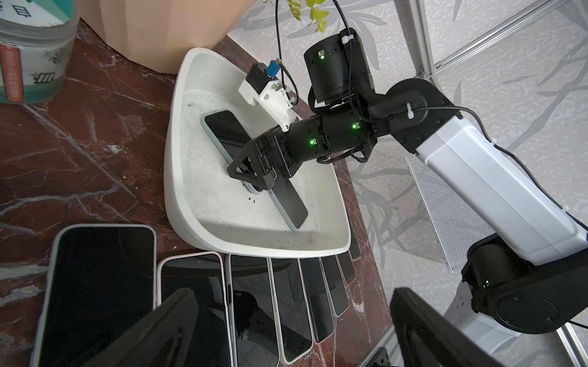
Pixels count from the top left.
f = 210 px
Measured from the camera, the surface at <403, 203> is 30.1 inches away.
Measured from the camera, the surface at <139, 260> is 8.1 inches away.
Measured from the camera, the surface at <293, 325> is 12.7 inches away.
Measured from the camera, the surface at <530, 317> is 9.5 inches away.
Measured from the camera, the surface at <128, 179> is 9.1 inches away.
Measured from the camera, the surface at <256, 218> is 13.5 inches away.
